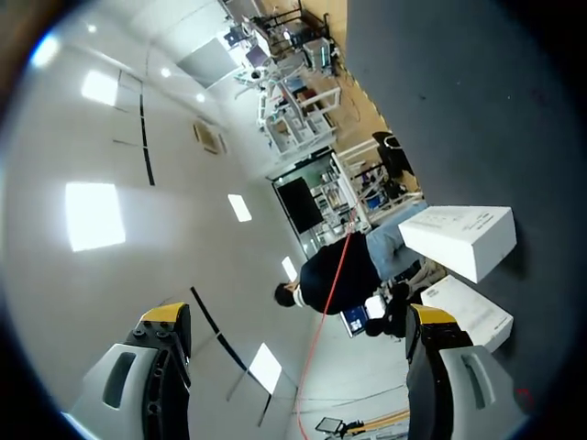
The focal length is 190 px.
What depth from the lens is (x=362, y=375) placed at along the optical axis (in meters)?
2.161

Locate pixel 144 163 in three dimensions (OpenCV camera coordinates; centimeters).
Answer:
(-185.9, -73.1, 169.4)

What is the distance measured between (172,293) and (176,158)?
1981 mm

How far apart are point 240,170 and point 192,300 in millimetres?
3753

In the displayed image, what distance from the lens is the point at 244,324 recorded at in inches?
90.90

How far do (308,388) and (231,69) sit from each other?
308.19 inches

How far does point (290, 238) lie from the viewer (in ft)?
20.678

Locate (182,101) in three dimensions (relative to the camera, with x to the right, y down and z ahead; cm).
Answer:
(-243.1, -258.3, 290.5)

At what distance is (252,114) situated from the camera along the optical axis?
14.724ft

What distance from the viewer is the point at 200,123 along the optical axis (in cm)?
345.4

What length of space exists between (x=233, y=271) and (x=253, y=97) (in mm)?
4490

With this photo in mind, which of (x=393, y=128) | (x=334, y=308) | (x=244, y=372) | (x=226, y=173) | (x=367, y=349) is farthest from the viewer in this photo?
(x=226, y=173)

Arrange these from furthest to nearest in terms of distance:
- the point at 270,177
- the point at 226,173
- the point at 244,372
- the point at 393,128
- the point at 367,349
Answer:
the point at 270,177 > the point at 226,173 > the point at 367,349 > the point at 244,372 > the point at 393,128

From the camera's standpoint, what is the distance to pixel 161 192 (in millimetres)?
1889

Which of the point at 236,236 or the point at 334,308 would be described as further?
the point at 236,236

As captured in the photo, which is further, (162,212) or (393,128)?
(162,212)

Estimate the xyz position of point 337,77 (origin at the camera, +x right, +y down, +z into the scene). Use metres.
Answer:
(0.554, -2.079, 2.119)

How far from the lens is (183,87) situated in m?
3.082

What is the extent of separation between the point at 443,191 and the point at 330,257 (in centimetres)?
98.5

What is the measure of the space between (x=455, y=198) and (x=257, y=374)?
2.712 meters

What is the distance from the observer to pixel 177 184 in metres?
2.227

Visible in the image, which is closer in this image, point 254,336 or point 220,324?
point 220,324

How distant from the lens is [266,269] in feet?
12.253
